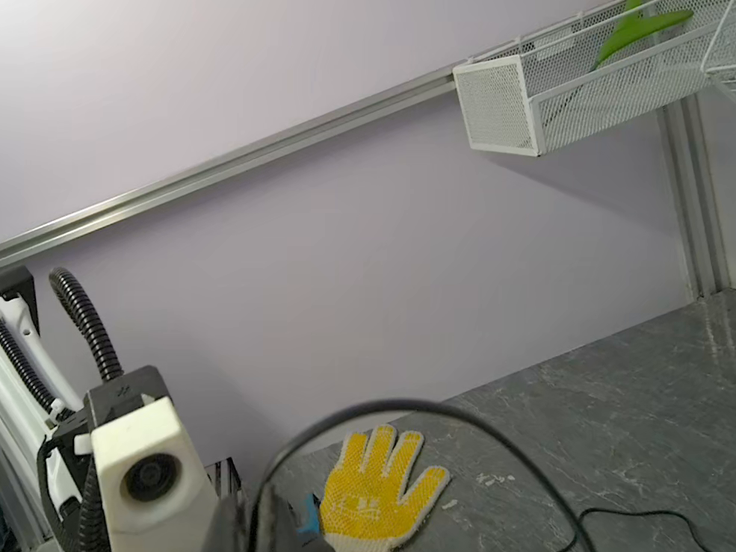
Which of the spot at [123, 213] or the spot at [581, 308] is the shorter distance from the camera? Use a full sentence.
In the comparison between the spot at [123, 213] and the spot at [581, 308], the closer to the camera is the spot at [123, 213].
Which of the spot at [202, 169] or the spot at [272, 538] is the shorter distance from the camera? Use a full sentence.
In the comparison between the spot at [202, 169] and the spot at [272, 538], the closer to the camera is the spot at [272, 538].
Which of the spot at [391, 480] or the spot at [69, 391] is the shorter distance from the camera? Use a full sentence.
In the comparison between the spot at [391, 480] and the spot at [69, 391], the closer to the camera is the spot at [69, 391].
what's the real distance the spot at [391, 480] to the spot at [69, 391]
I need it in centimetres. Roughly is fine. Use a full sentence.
The Euclidean distance from the spot at [391, 480] to the spot at [69, 391] measures 38 centimetres.
